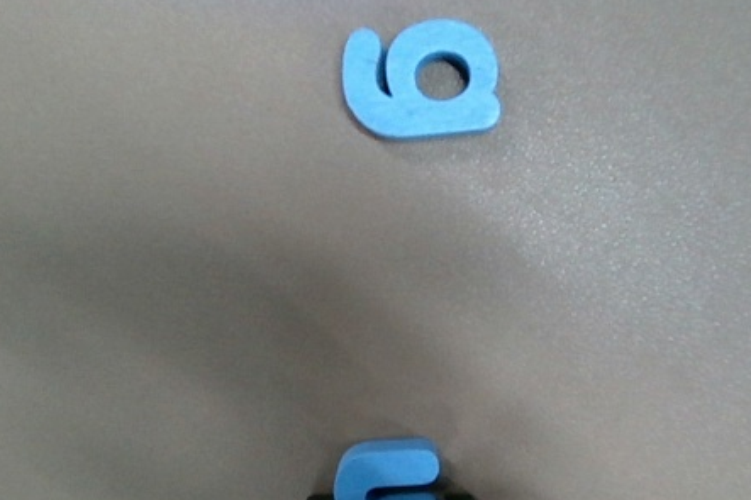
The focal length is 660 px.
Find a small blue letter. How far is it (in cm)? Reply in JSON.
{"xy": [385, 99], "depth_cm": 13.8}
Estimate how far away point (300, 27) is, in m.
0.142
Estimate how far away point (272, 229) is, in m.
0.147
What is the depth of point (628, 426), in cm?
15.4
